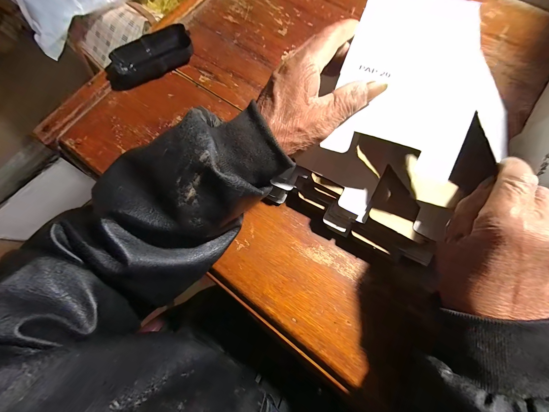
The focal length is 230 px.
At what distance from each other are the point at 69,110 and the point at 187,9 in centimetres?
23.9

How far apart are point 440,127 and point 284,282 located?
20.8 cm

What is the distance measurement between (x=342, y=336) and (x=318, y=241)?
0.10 m

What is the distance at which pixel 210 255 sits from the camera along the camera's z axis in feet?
0.81

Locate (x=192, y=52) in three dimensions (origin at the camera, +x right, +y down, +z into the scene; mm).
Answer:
(-117, -217, 329)

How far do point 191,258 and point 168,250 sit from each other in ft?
0.07

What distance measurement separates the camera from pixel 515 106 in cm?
31.0

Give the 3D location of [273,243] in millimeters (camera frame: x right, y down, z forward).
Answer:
(-2, 45, 272)

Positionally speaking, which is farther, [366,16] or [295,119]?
[366,16]

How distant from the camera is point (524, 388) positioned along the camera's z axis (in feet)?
0.49

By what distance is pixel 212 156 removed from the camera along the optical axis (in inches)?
6.61

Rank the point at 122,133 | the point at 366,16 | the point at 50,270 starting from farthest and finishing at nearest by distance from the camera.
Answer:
the point at 122,133, the point at 366,16, the point at 50,270

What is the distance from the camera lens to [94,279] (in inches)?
8.40

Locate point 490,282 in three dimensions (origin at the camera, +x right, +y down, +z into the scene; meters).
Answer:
(0.145, 0.051, 0.156)

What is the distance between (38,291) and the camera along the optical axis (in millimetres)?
185

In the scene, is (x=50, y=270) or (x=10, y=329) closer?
(x=10, y=329)

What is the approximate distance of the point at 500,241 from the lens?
152mm

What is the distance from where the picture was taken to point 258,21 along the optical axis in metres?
0.37

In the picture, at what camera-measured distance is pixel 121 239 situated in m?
0.20

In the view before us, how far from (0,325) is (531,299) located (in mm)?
349

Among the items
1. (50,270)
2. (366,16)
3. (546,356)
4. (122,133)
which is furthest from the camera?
(122,133)

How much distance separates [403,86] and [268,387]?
1.332ft

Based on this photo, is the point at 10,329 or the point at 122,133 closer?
the point at 10,329
